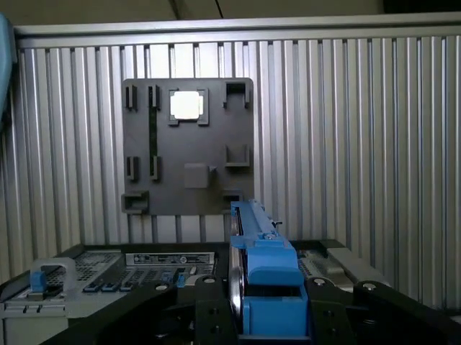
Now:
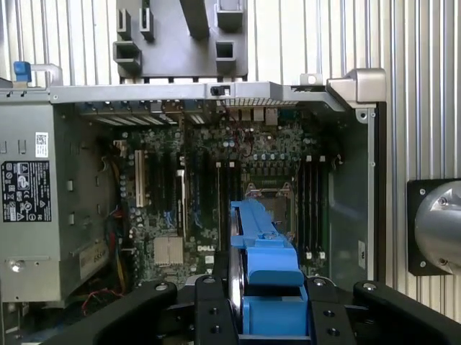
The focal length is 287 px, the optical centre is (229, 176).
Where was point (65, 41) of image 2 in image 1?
[73, 178]
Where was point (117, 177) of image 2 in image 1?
hidden
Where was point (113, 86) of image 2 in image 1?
hidden
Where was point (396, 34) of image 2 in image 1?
[400, 171]
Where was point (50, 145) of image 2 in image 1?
out of view
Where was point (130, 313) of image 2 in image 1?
on the gripper
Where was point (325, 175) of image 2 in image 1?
hidden
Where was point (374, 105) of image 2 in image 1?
hidden
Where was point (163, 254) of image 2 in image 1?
out of view
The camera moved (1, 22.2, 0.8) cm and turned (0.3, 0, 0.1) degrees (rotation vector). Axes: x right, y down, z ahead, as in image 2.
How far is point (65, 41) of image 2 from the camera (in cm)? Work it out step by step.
In image 1: (73, 178)
Lens distortion: small
With the camera's turn undone = (73, 178) rotated by (-0.3, 0, -0.1) degrees = (73, 180)
Disparity in y = 180 - 41 = 139 px
Pixels from centre = 180 - 176 = 4 px
Depth = (focal length * move down - pixels from centre * move ahead) / disparity = (287 * 22.2 - 4 * 0.8) / 139 = (6371.4 - 3.2) / 139 = 6368.2 / 139 = 45.8 cm
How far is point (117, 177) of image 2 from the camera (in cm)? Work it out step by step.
In image 1: hidden, so can't triangulate
Depth ≈ 43.9 cm
